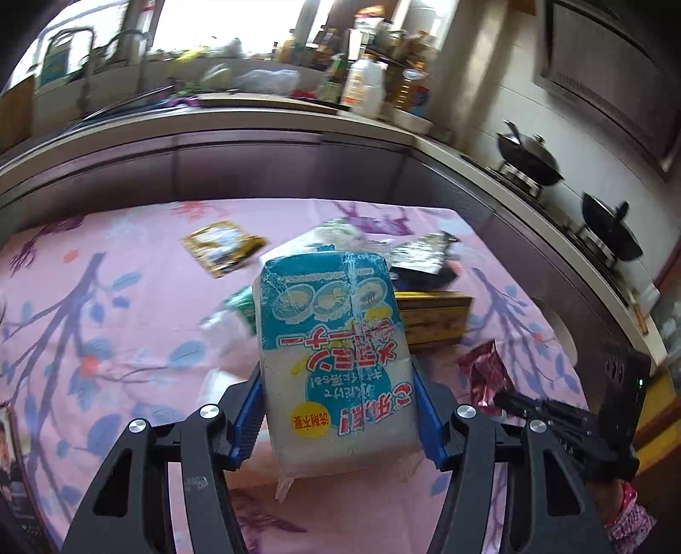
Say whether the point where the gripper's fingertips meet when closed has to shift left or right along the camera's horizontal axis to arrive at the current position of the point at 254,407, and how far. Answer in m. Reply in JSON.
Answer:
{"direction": "left", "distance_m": 0.030}

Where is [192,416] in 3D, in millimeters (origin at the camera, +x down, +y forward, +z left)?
(39, 67, 46)

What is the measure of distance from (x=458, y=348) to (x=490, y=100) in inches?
52.55

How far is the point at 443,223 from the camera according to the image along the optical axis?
535 mm

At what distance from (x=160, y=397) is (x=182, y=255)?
184mm

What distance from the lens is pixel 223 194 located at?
564mm

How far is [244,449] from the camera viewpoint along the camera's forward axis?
6.9 cm

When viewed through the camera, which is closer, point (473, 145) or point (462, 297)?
point (462, 297)

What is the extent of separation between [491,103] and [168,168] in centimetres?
139.4

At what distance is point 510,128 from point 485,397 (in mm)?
703

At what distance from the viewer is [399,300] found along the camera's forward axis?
0.230 metres

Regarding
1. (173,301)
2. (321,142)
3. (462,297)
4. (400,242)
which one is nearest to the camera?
(173,301)

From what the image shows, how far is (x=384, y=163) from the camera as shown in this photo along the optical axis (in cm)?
81.5

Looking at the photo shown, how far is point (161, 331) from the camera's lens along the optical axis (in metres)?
0.210

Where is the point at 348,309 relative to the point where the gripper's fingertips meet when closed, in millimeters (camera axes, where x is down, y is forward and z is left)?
(-28, -20, -5)

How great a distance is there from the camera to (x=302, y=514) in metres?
0.144

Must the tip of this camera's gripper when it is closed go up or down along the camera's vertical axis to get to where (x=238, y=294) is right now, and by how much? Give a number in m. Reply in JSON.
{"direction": "up", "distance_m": 0.034}

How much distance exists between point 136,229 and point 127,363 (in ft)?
0.747

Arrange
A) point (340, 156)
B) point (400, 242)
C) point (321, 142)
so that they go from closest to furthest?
point (400, 242), point (321, 142), point (340, 156)

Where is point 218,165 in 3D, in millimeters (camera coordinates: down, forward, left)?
(-292, 502, 270)

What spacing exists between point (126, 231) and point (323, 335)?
14.81 inches

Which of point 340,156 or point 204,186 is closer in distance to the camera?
point 204,186

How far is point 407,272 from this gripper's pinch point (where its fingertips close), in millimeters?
177

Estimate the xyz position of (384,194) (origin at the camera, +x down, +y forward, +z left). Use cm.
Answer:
(-37.8, 93.0, -18.3)

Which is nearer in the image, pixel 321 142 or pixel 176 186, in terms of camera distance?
pixel 176 186

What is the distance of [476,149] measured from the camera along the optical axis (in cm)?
103.9

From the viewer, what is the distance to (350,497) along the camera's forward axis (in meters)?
0.162
